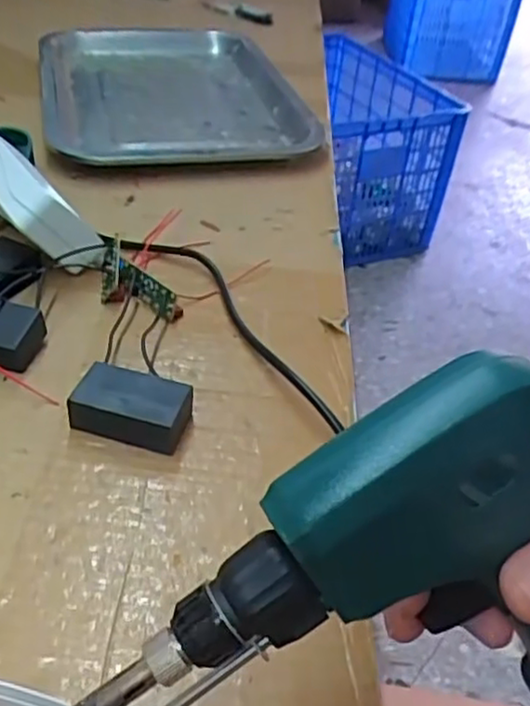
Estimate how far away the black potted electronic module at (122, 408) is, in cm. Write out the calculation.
Edge pixels: (73, 391), (188, 422)
Real size ≈ 5.3 cm
Apparent size = √((188 − 73)² + (422 − 391)²) = 119 px
Focal length ≈ 690 px
Depth = focal length × real size ÷ apparent size = 690 × 5.3 ÷ 119 = 30.7 cm
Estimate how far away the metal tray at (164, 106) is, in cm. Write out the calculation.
Edge pixels: (41, 122), (321, 122)
Real size ≈ 24.2 cm
Apparent size = 321 − 41 = 280 px
Depth = focal length × real size ÷ apparent size = 690 × 24.2 ÷ 280 = 59.6 cm
